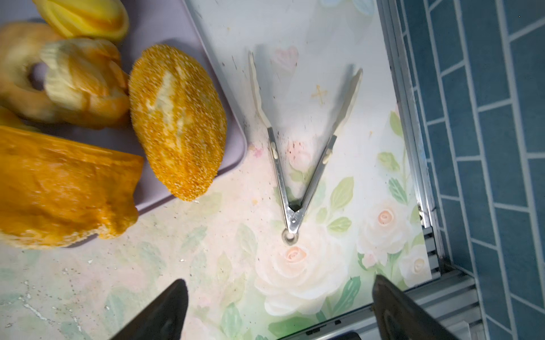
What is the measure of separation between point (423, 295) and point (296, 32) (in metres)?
0.431

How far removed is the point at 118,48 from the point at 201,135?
150 millimetres

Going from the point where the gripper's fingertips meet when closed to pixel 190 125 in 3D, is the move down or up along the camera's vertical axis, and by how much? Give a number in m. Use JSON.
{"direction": "up", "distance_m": 0.100}

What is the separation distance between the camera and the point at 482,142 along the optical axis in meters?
0.261

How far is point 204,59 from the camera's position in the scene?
0.836ft

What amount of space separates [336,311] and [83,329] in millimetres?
351

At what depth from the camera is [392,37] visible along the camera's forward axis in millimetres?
311

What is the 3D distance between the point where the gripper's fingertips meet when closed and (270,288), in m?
0.212

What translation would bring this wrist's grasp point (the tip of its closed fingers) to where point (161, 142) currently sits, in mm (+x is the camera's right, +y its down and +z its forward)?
(-117, -84, 101)

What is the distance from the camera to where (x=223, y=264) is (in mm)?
271

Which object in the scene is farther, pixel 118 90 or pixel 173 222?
pixel 173 222

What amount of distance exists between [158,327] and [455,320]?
456 mm

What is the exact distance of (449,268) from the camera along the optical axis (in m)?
0.353

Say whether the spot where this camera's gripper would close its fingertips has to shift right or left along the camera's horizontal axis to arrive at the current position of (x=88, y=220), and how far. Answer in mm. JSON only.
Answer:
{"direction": "left", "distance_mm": 166}

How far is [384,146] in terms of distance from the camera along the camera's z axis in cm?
29.6

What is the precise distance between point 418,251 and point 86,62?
1.548 feet

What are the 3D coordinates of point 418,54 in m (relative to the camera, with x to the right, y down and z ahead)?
(0.237, -0.195, 0.322)

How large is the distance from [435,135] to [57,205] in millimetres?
485

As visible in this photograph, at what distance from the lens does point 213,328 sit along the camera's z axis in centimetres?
27.3

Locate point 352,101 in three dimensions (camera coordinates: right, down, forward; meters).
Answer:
(0.111, -0.106, 0.282)

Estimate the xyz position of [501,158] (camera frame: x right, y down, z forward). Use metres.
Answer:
(0.287, -0.024, 0.245)

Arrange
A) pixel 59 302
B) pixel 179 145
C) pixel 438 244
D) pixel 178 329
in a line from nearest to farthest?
pixel 178 329, pixel 179 145, pixel 59 302, pixel 438 244

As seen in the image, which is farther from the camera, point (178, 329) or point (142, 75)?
point (142, 75)

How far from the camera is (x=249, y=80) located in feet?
0.876

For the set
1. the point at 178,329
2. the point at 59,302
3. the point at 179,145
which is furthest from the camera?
the point at 59,302

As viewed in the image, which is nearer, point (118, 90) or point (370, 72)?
point (118, 90)

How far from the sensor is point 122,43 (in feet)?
0.793
